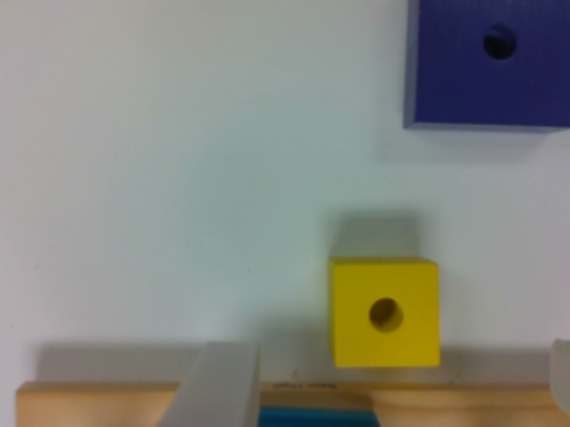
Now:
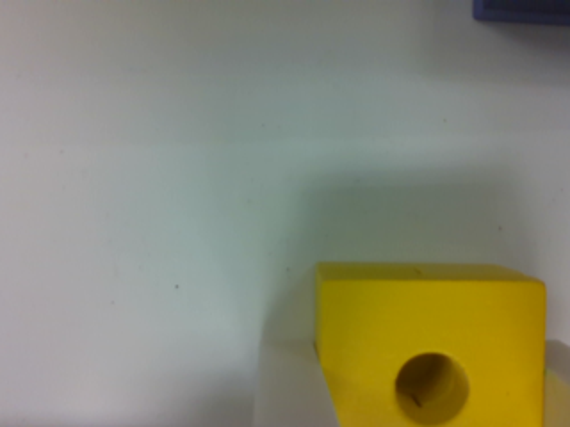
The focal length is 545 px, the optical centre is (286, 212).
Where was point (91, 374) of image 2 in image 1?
[215, 314]
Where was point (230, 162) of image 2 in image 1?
[284, 205]
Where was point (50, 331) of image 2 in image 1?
[194, 292]
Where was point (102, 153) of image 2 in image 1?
[220, 201]
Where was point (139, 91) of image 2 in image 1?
[238, 169]
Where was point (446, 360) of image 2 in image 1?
[393, 301]
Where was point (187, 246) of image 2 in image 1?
[263, 248]
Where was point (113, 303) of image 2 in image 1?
[225, 277]
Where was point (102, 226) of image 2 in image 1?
[220, 238]
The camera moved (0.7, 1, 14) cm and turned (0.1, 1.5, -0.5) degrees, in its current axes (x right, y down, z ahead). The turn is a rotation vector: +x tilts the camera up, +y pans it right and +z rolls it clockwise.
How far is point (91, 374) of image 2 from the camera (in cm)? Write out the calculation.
Match in image 1: (215, 314)
Lens distortion: small
With the camera's turn undone = (215, 314) rotated by (-0.1, -1.5, 0.5) degrees = (200, 315)
Disparity in x = 200 - 91 = 109 px
Pixels from centre = 200 - 286 = -86 px
Depth = (focal length * move right - pixels from centre * move ahead) / disparity = (545 * 0.7 - (-86) * 14) / 109 = (381.5 - (-1204)) / 109 = 1585.5 / 109 = 14.5 cm
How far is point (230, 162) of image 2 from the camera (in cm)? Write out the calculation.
Match in image 1: (284, 205)
Lens distortion: small
With the camera's turn undone = (284, 205) rotated by (-0.1, -1.5, 0.5) degrees = (270, 206)
Disparity in y = 206 - 162 = 44 px
Pixels from centre = 206 - 212 = -6 px
Depth = (focal length * move down - pixels from centre * move ahead) / disparity = (545 * 1 - (-6) * 14) / 44 = (545 - (-84)) / 44 = 629 / 44 = 14.3 cm
